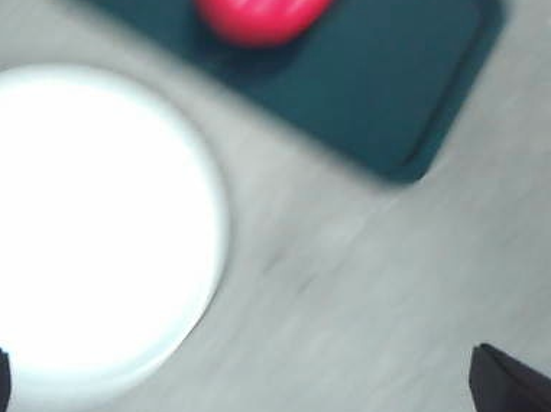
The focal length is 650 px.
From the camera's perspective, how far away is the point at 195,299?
1.206ft

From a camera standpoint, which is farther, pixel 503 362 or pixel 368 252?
pixel 368 252

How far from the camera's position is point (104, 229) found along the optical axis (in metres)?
0.372

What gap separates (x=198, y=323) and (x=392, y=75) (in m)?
0.197

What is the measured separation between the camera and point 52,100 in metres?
0.370

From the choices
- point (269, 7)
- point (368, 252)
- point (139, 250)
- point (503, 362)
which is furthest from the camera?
point (368, 252)

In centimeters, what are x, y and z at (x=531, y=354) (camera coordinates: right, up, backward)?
(15.9, -9.3, -41.6)

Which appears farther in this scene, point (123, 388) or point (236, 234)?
point (236, 234)

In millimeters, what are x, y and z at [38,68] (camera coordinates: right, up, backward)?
(-141, 82, -381)

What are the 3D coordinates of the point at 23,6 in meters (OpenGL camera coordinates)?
(-0.150, 0.119, -0.385)

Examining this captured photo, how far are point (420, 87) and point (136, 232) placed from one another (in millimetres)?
201

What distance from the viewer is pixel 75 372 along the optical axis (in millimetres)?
356

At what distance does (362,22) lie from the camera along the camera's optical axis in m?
0.422

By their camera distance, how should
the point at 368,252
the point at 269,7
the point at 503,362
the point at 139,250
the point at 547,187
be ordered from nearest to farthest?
the point at 503,362 < the point at 269,7 < the point at 139,250 < the point at 368,252 < the point at 547,187

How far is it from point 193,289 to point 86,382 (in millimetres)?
78

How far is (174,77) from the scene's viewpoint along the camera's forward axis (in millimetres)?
397

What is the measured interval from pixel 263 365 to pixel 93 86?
0.623 feet

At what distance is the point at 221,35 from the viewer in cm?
40.2

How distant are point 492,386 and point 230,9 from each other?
28.2 cm

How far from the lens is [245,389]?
0.379 metres

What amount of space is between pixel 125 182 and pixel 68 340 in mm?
95

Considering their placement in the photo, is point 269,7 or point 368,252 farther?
point 368,252

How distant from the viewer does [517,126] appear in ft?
1.434
